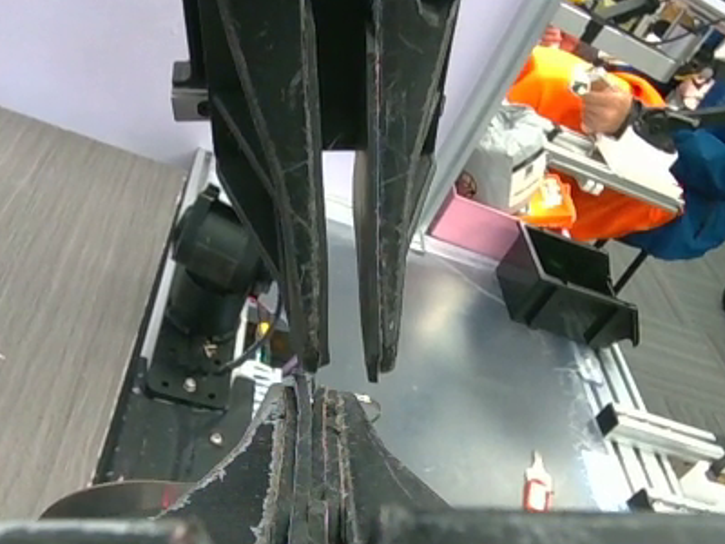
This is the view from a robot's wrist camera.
Query: Let me know the depth of pixel [336, 135]. I need it in centimetres. Number only.
Result: 20.0
Query: Estimate how far from the lens pixel [37, 198] is. I need it in centimetres. Number only.
Result: 69.9
Query: For this image, determine the depth of pixel [488, 236]. I need it in centimetres. Number only.
Result: 95.7
Query: Estimate the camera's range to pixel [493, 213]. I need it in centimetres. Number only.
Result: 93.5
Query: pixel [154, 376] further from lens than pixel [566, 252]
Reply YES or NO.
Result: NO
